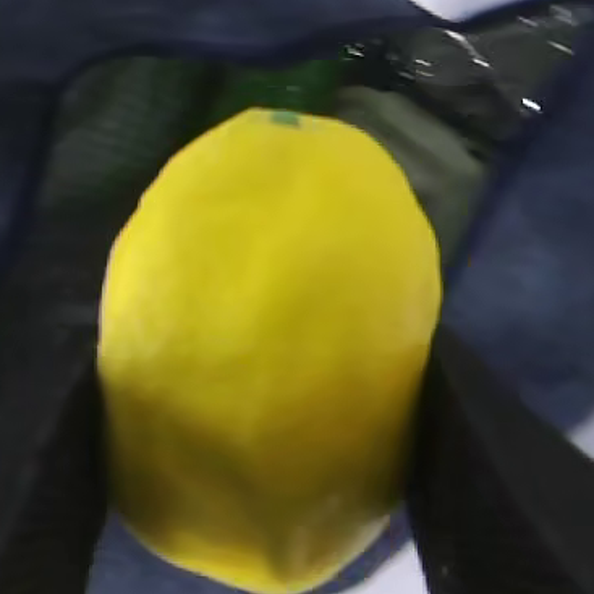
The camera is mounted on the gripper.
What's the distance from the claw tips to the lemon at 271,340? about 31 millimetres
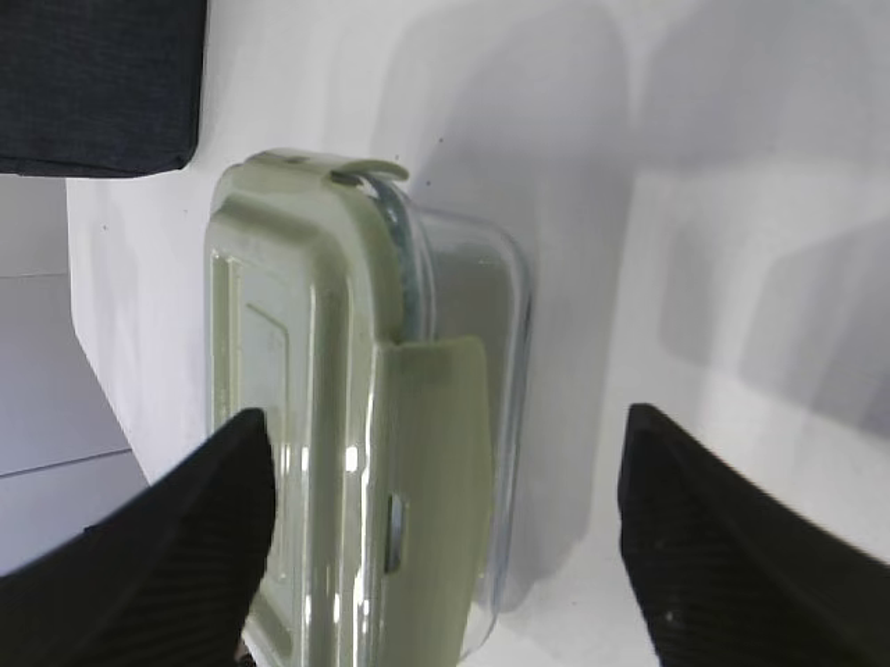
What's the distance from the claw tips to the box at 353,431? about 29 millimetres
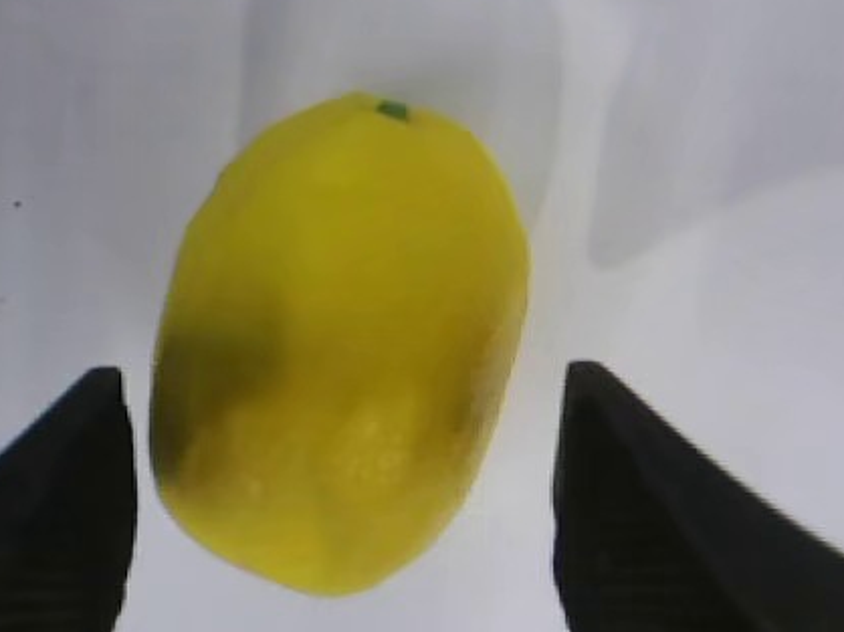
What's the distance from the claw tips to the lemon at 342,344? about 11 millimetres
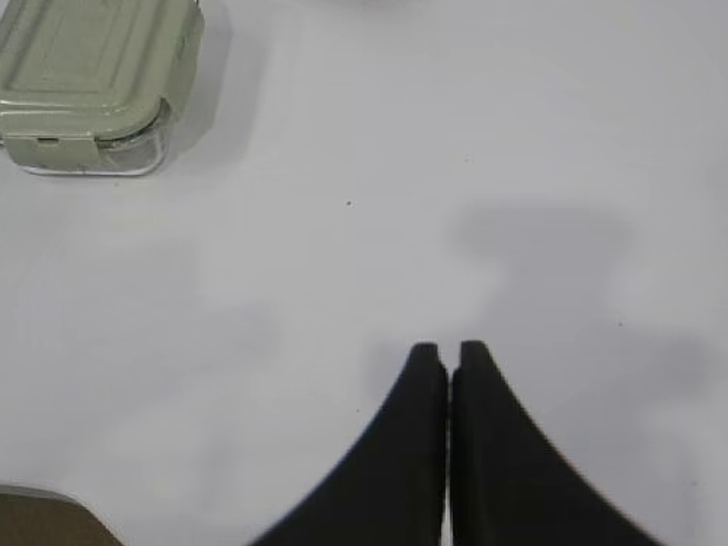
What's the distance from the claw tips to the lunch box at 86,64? about 359 millimetres
